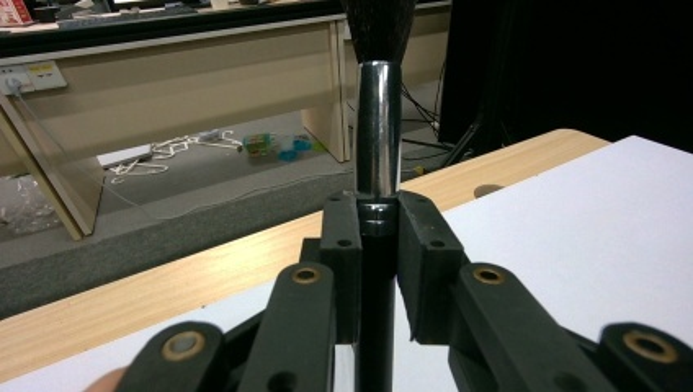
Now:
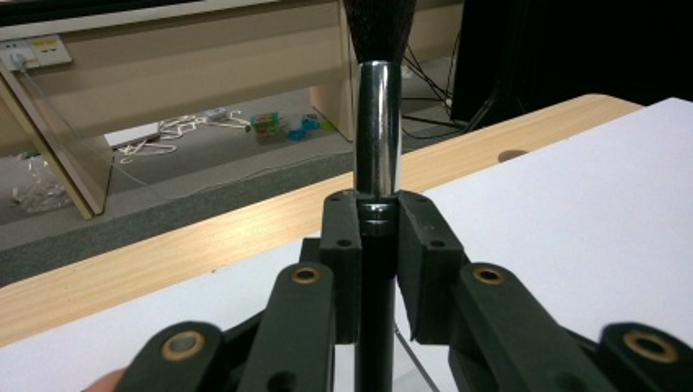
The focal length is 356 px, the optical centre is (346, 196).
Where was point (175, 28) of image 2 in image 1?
[170, 54]
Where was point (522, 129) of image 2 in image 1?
[498, 164]
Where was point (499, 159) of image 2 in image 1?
[475, 194]
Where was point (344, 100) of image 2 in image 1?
[334, 122]
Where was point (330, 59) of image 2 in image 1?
[322, 83]
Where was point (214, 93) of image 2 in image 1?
[207, 116]
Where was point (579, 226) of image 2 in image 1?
[544, 262]
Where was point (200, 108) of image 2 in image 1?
[193, 130]
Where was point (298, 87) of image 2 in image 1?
[289, 110]
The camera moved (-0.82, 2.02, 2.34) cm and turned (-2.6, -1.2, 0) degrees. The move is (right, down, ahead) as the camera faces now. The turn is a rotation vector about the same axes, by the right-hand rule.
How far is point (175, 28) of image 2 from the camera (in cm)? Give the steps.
In image 1: (170, 54)
Lens distortion: small
Corrected for the turn = (170, 54) rotated by (2.6, 1.2, 0) degrees = (176, 36)
Shift in y = 36 − 28 = 8 px, too small to triangulate
Estimated depth ≈ 121.6 cm
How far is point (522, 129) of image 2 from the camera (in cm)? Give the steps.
In image 1: (498, 164)
Lens distortion: small
Corrected for the turn = (498, 164) rotated by (2.6, 1.2, 0) degrees = (508, 147)
Shift in y = 147 − 129 = 18 px
Pixels from centre = 147 − 196 = -49 px
Depth = (focal length × move down − pixels from centre × move ahead) ÷ shift = (356 × 2.02 − (-49) × 2.34) ÷ 18 = (719.12 − (-114.66)) ÷ 18 = 833.78 ÷ 18 = 46.3 cm
